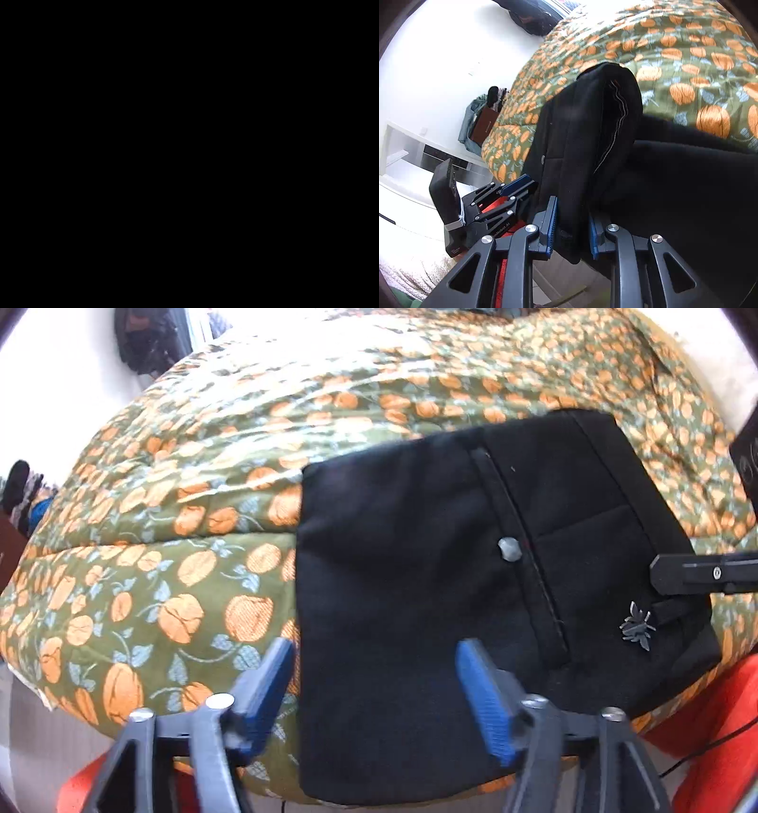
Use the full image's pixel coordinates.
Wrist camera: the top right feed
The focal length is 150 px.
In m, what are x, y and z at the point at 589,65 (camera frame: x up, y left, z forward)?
(0.237, -0.045, 0.296)

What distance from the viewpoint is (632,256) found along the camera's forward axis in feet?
0.179

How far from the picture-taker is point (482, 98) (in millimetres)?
1493

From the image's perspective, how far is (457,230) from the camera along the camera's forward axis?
0.120 metres

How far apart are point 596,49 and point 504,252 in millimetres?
433

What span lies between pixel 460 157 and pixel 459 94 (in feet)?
2.774

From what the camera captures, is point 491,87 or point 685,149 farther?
point 491,87

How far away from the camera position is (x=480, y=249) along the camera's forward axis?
0.187 feet

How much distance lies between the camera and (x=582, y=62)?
32.1 centimetres

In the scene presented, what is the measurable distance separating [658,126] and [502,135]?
52.1cm

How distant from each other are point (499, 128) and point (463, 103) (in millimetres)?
1451

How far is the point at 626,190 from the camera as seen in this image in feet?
0.445

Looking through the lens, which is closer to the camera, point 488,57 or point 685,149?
point 685,149

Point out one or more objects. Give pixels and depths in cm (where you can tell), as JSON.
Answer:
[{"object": "quilt", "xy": [687, 59]}, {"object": "pants", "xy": [587, 132], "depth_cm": 9.6}]

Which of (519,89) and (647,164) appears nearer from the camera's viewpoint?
(647,164)

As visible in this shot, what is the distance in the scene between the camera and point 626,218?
128 mm

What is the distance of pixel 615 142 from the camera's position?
0.102 meters

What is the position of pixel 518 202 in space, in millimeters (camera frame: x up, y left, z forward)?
(-50, 68, 175)
